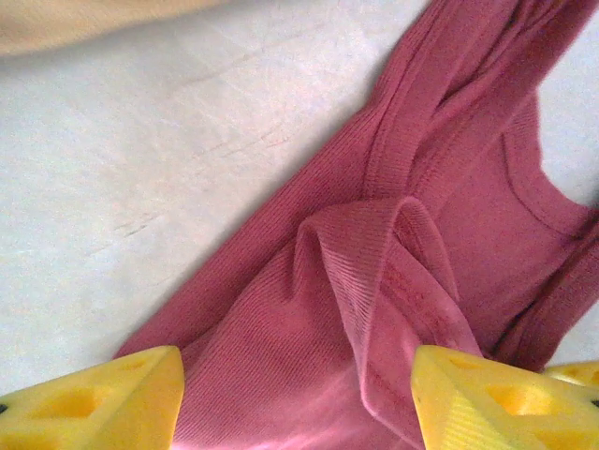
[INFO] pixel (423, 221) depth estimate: 16.5 cm
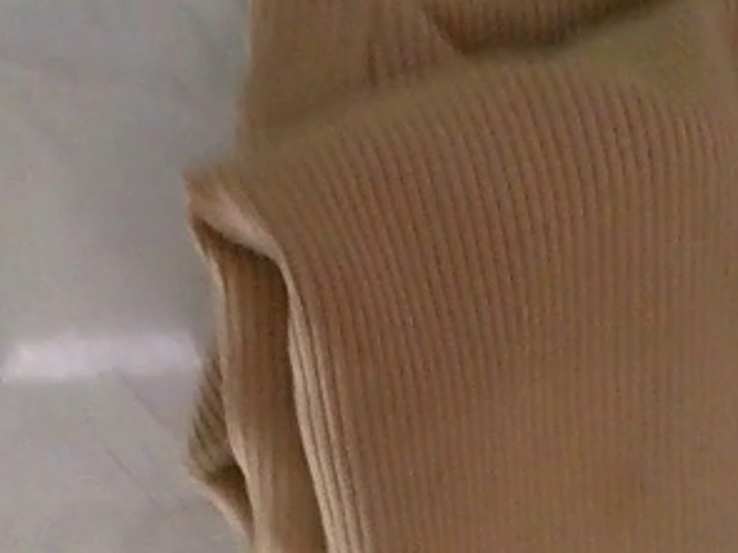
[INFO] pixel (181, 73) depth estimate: 12.7 cm
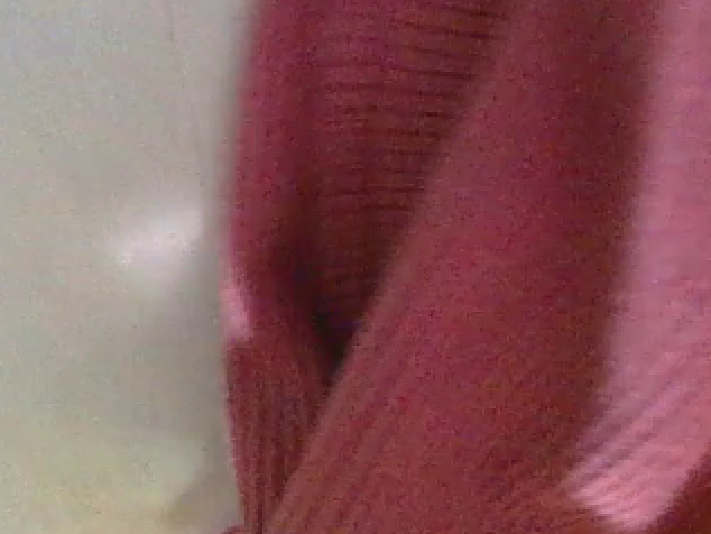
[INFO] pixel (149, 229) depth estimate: 7.5 cm
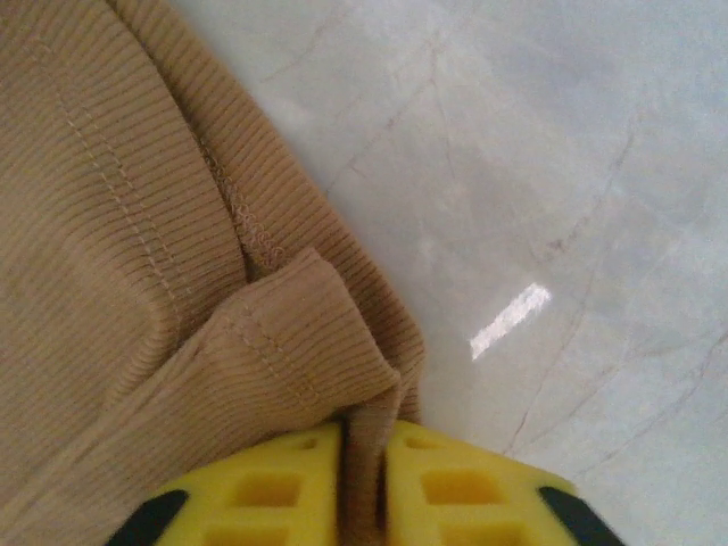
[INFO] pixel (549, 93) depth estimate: 7.9 cm
